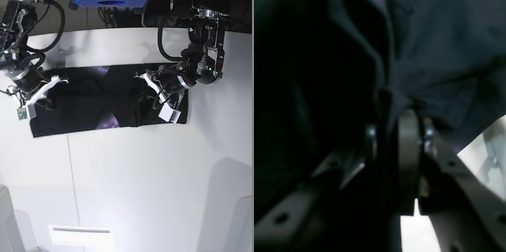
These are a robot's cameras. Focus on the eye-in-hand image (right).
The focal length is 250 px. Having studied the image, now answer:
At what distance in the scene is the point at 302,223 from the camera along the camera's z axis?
0.061 metres

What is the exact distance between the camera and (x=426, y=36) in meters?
0.220

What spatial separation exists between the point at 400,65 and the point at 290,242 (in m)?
0.166

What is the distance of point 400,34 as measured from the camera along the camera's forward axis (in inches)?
8.00

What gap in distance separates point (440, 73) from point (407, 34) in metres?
0.046

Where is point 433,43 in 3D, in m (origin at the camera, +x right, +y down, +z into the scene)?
(0.050, -0.076, 0.224)

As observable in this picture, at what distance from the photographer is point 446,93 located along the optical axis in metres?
0.230

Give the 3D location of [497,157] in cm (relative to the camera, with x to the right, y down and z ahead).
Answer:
(15.2, 4.1, 30.6)

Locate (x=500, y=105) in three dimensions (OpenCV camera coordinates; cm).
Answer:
(14.2, -2.4, 27.9)

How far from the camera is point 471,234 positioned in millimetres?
64

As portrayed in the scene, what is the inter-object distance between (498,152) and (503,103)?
0.067m

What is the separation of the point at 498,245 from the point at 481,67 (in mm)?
234

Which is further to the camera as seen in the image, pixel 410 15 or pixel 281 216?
pixel 410 15

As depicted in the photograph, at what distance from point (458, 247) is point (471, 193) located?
0.018m

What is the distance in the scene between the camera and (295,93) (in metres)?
0.137

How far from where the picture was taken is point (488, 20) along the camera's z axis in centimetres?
26.5

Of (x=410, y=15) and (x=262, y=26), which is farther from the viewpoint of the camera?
(x=410, y=15)

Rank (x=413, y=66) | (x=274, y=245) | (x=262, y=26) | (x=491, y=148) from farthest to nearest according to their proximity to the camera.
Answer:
(x=491, y=148) → (x=413, y=66) → (x=262, y=26) → (x=274, y=245)

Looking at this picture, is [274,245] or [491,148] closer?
[274,245]

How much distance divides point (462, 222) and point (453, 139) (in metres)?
0.172

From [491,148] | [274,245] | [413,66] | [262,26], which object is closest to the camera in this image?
[274,245]

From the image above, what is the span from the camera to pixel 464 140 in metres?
0.244

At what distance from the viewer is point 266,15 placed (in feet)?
0.432
